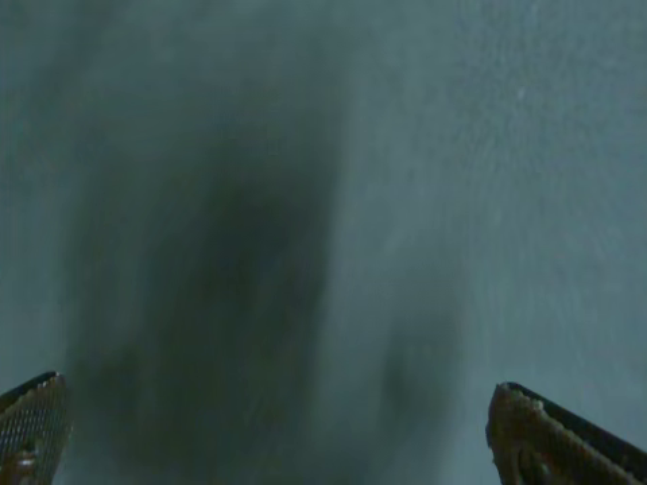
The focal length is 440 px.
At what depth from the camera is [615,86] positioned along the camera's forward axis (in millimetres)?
172

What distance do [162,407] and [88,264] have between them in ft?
0.215

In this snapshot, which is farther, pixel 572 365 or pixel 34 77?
pixel 572 365

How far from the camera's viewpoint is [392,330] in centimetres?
17.6

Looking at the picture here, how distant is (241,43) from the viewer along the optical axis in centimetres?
16.3

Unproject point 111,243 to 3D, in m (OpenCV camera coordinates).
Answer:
(-0.084, 0.000, 0.166)

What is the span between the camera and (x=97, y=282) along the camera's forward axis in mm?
167

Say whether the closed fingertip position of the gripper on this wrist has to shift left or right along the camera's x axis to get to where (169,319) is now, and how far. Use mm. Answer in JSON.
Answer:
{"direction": "left", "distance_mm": 52}

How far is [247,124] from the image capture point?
0.166 metres

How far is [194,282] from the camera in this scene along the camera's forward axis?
16.9 cm

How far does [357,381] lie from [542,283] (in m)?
0.081

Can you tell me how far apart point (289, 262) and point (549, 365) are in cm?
11.0

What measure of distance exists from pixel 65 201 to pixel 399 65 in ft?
0.458

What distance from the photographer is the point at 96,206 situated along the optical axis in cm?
16.5

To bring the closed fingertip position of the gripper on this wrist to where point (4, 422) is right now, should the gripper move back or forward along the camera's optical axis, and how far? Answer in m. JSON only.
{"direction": "back", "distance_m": 0.026}

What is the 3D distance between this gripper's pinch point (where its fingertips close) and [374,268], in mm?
87

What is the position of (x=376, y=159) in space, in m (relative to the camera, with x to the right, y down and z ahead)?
(0.020, -0.032, 0.169)

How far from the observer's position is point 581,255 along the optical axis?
17.7 cm

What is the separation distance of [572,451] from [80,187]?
0.565 feet

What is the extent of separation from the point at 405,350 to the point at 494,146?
0.086 meters

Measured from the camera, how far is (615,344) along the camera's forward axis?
0.593ft

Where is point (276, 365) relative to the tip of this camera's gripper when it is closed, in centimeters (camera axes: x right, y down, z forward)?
(-0.9, 1.5, 8.0)

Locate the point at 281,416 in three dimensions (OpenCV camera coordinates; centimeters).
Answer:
(-1.7, 7.1, 17.6)
